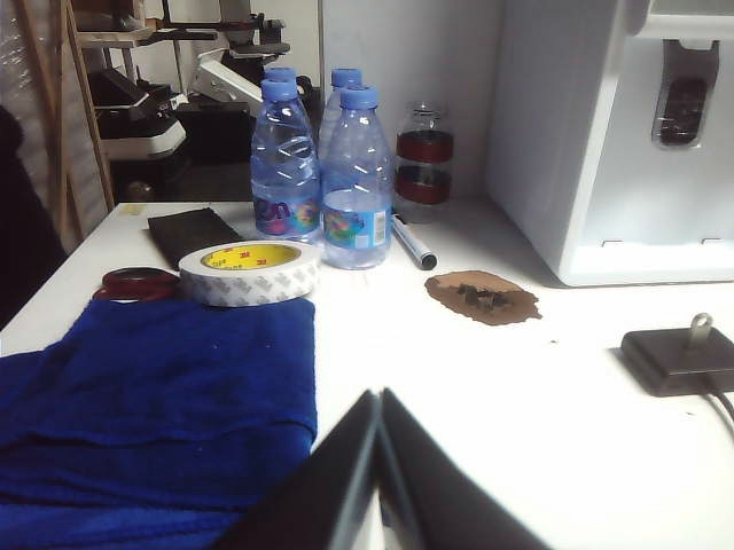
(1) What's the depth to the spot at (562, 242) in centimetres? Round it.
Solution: roughly 45 cm
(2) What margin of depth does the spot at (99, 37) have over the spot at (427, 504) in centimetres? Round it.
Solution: roughly 282 cm
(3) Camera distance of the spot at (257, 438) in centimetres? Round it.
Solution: roughly 29 cm
